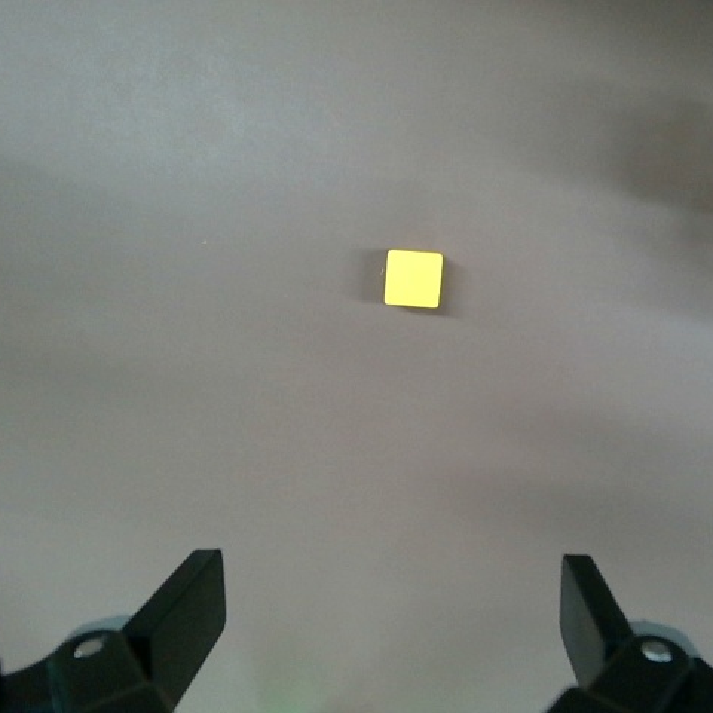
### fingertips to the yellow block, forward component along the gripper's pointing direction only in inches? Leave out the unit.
14.6

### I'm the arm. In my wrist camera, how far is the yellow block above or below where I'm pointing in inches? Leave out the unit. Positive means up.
+3.8

